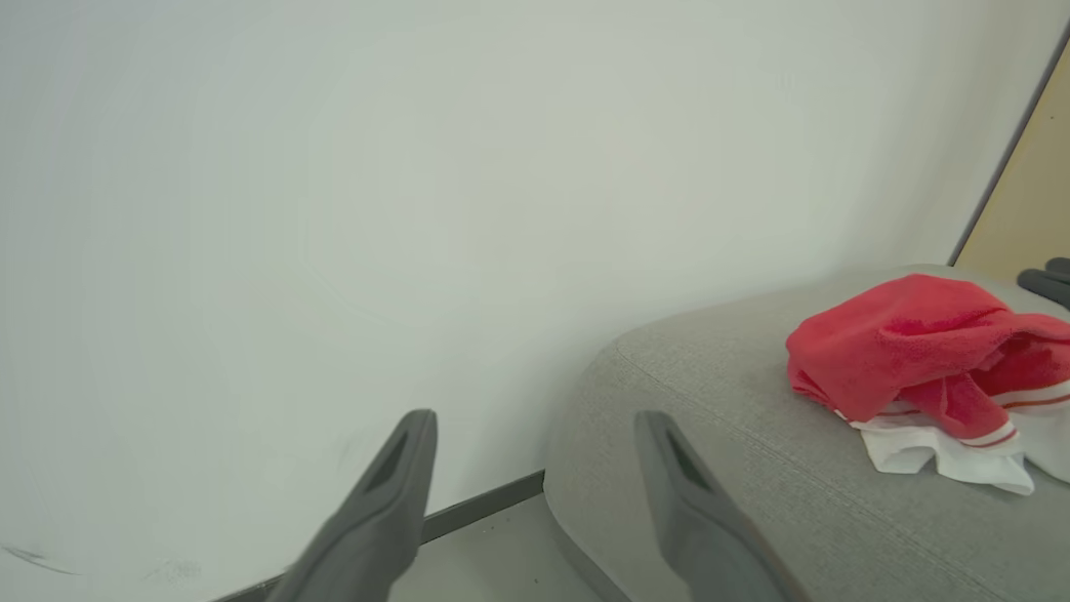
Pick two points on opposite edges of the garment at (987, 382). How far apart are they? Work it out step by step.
Physical span ≈ 12.1 cm
Endpoints: (972, 481), (1000, 302)
Span in the image = √((1000 − 972)² + (481 − 302)²) = 181 px
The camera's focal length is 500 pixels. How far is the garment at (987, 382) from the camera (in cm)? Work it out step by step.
Distance from the camera = focal length × physical span ÷ span in the image = 500 × 12.1 ÷ 181 = 33.4 cm
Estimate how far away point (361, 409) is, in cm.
50.8
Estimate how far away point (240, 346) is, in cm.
40.8
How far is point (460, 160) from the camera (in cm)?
44.1
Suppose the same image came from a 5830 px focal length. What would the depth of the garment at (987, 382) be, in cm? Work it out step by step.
Distance from the camera = focal length × physical span ÷ span in the image = 5830 × 12.1 ÷ 181 = 389.7 cm
